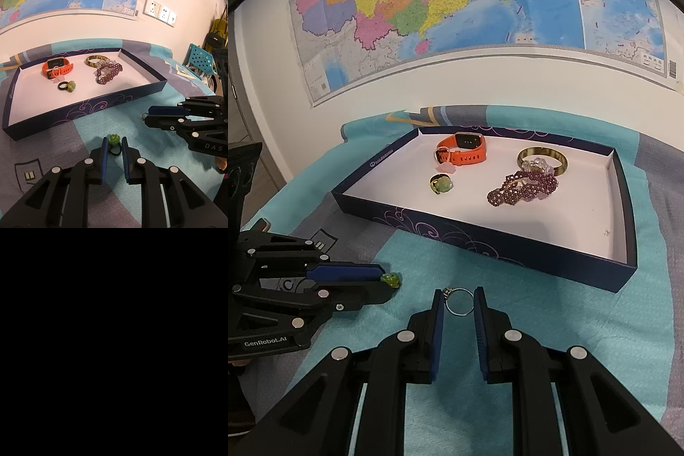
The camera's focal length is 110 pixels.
**Question:** Let me know the depth of the dark blue tray near <85, 107>.
**Answer:** 13.4 cm from the camera.

**Question:** Depth estimate for the spot at <163, 38>, please.
**Answer:** Its depth is about 43.0 cm.

**Question:** Out of the spot at <150, 126> and the spot at <146, 24>, which one is the farther away?
**Answer:** the spot at <146, 24>

**Question:** How far off is the spot at <91, 105> from whoever took this picture?
**Answer:** It's roughly 13.8 cm from the lens.

**Question:** is the camera less than 36 cm away from the spot at <161, 138>
**Answer:** yes

